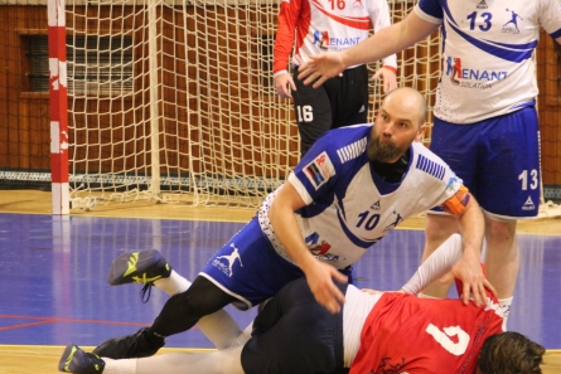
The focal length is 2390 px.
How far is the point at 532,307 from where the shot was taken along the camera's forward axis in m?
12.3

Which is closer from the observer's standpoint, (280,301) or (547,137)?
(280,301)

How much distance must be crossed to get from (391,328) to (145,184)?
1597 cm

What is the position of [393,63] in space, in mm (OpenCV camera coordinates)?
(703, -766, 14833)

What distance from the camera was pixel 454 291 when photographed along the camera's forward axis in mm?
14004

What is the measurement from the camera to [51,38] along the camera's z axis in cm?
2006

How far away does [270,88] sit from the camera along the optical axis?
23.3 meters

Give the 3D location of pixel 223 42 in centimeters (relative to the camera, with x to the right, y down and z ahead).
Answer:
(-57, -147, 2419)

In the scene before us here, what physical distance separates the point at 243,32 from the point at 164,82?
1421 mm

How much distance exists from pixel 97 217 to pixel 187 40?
456cm

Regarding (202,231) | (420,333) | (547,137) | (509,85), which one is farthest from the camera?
(547,137)

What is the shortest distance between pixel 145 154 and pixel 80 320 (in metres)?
12.0

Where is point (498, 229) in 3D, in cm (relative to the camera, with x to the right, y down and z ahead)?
(94, 19, 1036)

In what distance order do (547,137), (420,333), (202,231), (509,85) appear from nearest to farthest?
(420,333) → (509,85) → (202,231) → (547,137)

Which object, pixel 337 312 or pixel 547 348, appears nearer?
pixel 337 312

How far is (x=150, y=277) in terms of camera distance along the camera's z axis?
9.52 meters

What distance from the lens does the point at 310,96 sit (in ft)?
50.8

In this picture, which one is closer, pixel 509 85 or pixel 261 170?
pixel 509 85

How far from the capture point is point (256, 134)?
23376mm

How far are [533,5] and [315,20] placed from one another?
6.22 m

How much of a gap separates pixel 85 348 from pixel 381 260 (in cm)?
541

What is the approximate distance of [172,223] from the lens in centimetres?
1927

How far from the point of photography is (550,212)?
19825 millimetres
